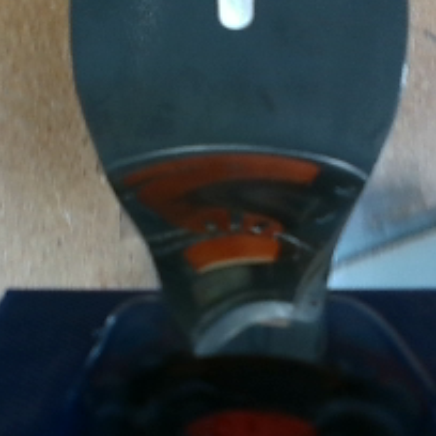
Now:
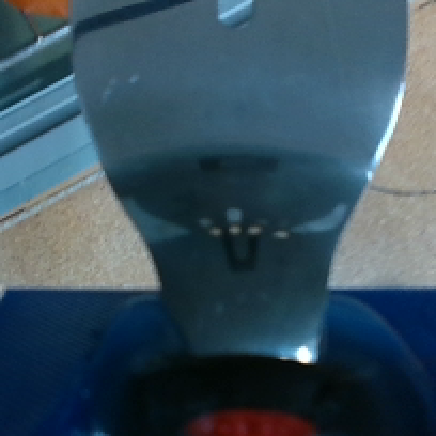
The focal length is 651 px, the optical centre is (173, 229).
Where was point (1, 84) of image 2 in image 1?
out of view
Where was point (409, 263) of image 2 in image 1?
out of view
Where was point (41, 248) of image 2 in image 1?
out of view
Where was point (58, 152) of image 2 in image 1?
out of view
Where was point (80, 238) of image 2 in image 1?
out of view
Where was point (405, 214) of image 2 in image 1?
out of view
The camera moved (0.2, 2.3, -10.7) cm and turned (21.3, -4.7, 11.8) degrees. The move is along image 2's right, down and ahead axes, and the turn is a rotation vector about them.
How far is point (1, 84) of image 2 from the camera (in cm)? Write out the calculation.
In image 1: out of view, so can't triangulate
Depth by eye ≈ 28.4 cm
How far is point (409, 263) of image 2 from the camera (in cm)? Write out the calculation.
In image 1: out of view, so can't triangulate
Depth by eye ≈ 36.9 cm
